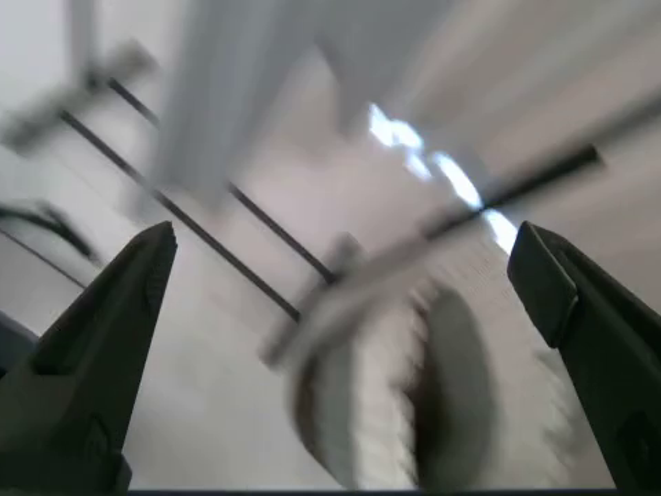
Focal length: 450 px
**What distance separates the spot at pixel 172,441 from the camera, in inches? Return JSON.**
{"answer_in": 34.4}

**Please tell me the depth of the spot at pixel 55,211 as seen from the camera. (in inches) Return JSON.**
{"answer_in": 35.6}

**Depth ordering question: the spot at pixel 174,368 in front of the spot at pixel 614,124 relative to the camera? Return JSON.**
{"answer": true}

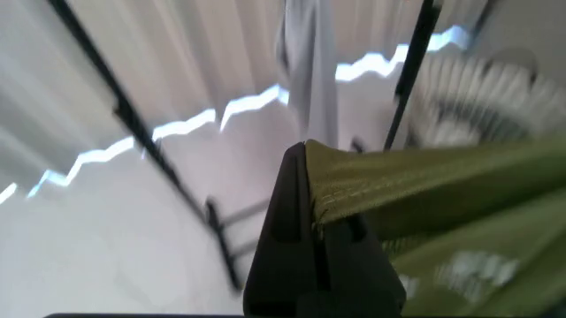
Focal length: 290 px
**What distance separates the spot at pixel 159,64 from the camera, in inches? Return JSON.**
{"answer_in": 49.1}

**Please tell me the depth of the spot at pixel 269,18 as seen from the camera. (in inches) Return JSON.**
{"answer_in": 50.7}

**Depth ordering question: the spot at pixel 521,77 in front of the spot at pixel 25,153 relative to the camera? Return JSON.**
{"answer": true}

